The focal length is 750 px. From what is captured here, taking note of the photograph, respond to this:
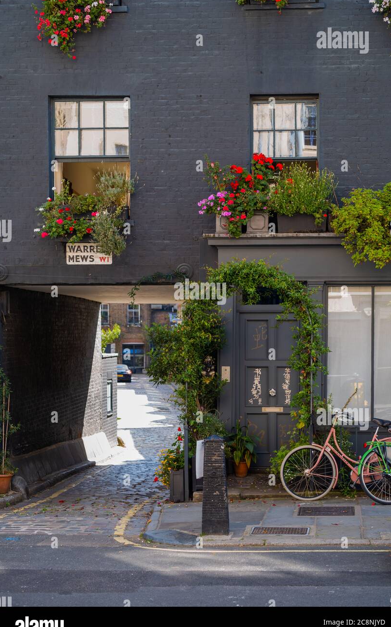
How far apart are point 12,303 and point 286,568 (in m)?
8.10

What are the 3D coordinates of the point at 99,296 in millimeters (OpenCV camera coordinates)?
(-2310, -412, 18140)

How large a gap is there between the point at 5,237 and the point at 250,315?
4490 mm

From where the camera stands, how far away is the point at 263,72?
12.7 m

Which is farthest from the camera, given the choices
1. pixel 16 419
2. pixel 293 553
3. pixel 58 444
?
pixel 58 444

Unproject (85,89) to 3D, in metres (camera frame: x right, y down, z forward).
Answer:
(-1.88, -3.85, 12.96)

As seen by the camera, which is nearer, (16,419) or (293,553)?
(293,553)

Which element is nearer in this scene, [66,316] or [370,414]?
[370,414]

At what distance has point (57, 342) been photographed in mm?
17065

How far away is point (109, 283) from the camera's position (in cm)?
1306

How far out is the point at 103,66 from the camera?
12937 mm

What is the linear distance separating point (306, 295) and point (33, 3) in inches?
273

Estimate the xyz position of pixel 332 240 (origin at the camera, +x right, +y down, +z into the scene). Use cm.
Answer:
(218, -116, 1198)

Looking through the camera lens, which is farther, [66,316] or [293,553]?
[66,316]

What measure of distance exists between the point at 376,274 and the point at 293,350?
6.01 ft

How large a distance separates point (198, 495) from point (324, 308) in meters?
3.57

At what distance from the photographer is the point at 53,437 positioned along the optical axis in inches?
664

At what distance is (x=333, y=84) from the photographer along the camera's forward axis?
1269cm

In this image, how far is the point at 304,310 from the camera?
1158 centimetres

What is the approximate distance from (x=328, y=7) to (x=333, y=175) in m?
2.85

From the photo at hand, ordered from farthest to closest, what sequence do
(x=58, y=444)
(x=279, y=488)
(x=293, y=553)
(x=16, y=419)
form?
(x=58, y=444)
(x=16, y=419)
(x=279, y=488)
(x=293, y=553)

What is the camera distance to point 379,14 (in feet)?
41.4

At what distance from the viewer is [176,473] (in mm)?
11671
